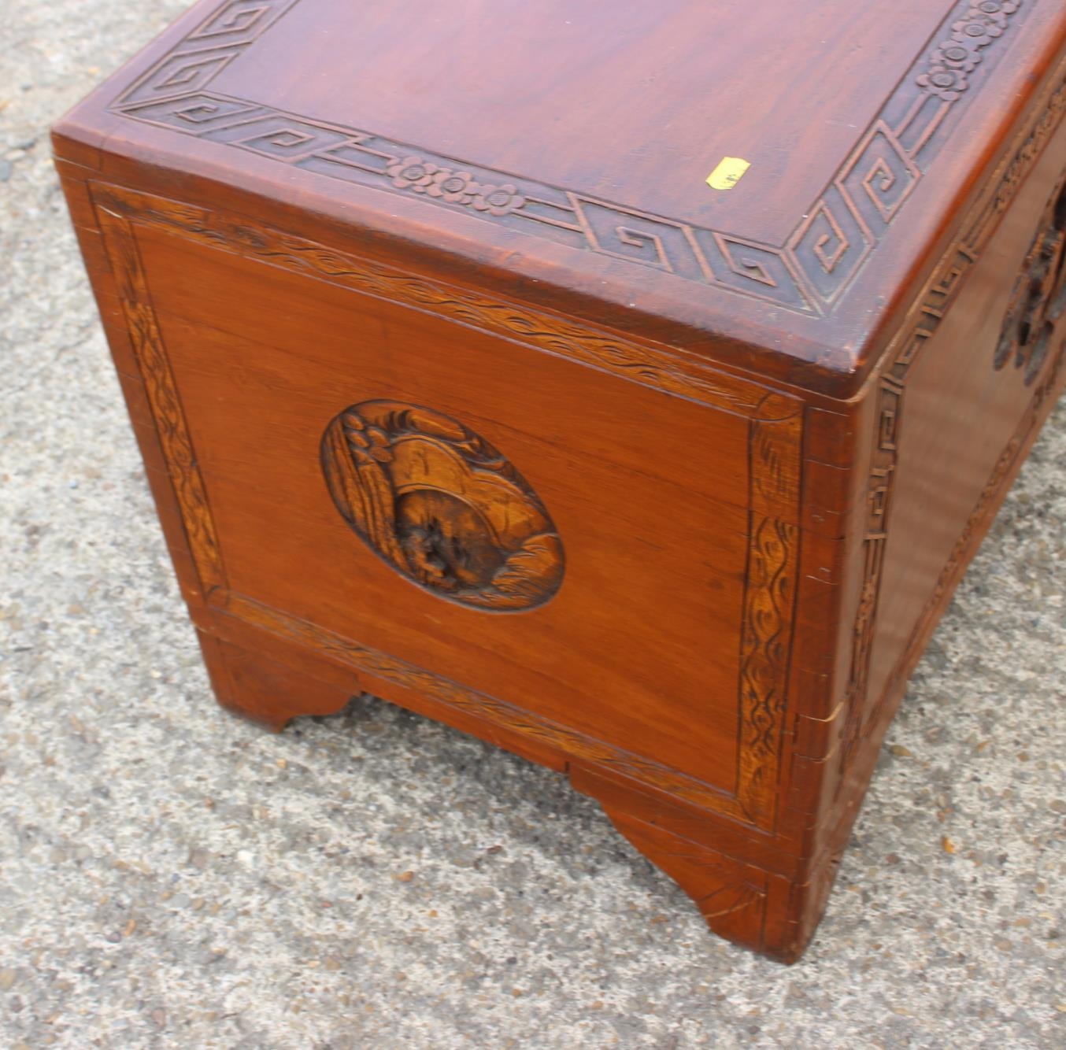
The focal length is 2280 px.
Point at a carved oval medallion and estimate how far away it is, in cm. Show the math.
Location: (442, 505)
Endpoints: (331, 422), (554, 593)
Size in pixels = √((554 − 331)² + (593 − 422)²) = 281 px
Actual size ≈ 14.2 cm
Depth = focal length × actual size / size in pixels = 2280 × 14.2 / 281 = 115.2 cm
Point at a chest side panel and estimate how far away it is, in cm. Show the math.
Location: (475, 497)
Endpoints: (102, 225), (785, 683)
Size in pixels = √((785 − 102)² + (683 − 225)²) = 822 px
Actual size ≈ 40.5 cm
Depth = focal length × actual size / size in pixels = 2280 × 40.5 / 822 = 112.3 cm
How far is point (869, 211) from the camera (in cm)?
102.0
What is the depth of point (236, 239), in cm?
108.5
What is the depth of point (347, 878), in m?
1.30
